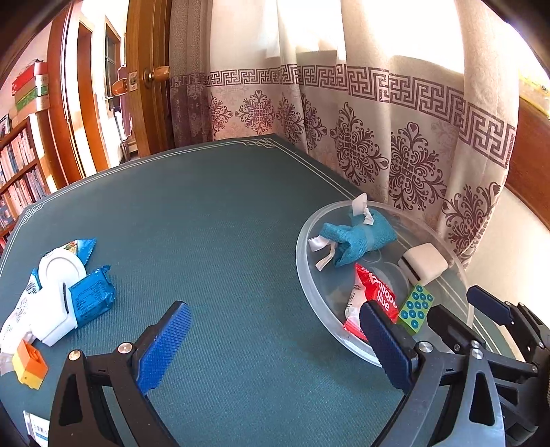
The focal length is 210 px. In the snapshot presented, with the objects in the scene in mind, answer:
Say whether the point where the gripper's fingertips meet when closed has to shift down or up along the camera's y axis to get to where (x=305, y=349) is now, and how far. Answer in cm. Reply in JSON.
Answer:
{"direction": "down", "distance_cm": 5.4}

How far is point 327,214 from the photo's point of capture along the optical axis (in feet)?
0.792

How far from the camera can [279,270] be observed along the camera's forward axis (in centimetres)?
21.7

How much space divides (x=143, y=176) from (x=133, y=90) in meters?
0.283

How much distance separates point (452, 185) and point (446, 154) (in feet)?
0.133

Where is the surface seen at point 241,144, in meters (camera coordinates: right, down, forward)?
(-0.087, -0.238, 0.474)

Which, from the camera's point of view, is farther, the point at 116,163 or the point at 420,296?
the point at 116,163

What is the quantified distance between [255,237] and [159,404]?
0.205 metres

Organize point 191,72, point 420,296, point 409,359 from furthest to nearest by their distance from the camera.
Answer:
point 191,72 > point 420,296 > point 409,359

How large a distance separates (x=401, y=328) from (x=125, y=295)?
0.235 m

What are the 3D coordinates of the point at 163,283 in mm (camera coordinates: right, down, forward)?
(-117, 44, 194)

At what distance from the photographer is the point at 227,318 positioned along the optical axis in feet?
0.570

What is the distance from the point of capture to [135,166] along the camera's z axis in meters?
0.386

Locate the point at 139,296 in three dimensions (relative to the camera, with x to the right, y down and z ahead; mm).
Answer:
(-139, 56, 177)

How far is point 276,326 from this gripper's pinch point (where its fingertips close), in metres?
0.057

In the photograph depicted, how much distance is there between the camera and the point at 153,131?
0.508m

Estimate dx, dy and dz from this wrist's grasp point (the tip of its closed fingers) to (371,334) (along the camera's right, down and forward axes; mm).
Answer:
(47, 11, -40)

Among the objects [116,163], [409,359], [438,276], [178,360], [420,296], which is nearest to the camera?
[409,359]

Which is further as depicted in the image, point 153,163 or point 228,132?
point 228,132

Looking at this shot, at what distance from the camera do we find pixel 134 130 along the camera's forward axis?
42.3 centimetres

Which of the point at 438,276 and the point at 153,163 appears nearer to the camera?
the point at 438,276

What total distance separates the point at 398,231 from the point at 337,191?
0.126 meters

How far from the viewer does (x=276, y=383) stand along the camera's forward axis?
13.6cm

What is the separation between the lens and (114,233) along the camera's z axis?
0.796ft

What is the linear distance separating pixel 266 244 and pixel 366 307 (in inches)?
6.21

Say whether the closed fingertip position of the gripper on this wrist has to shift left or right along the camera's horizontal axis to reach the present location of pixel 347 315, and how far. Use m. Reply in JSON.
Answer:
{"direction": "right", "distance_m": 0.056}

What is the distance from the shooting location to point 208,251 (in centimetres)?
23.1
